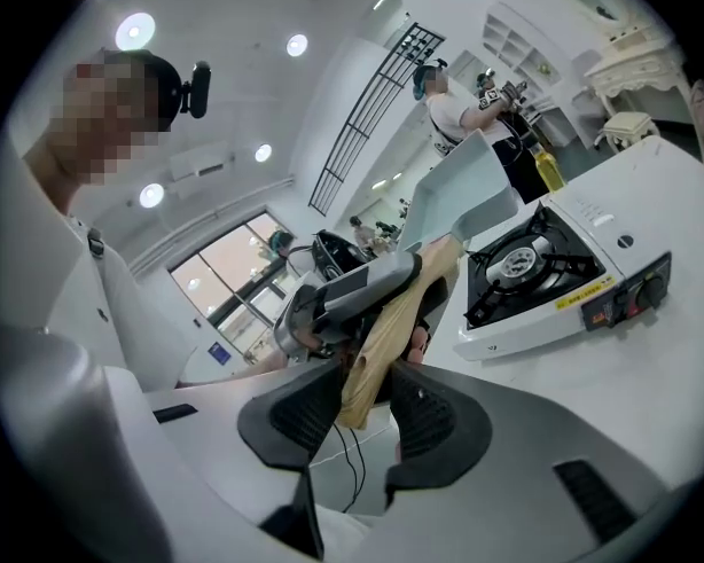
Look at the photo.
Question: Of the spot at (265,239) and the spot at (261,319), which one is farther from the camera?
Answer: The spot at (265,239).

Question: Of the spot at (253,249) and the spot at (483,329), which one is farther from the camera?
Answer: The spot at (253,249).

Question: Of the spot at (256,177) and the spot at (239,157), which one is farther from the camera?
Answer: The spot at (256,177).

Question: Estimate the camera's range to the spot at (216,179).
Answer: 10.8 feet.

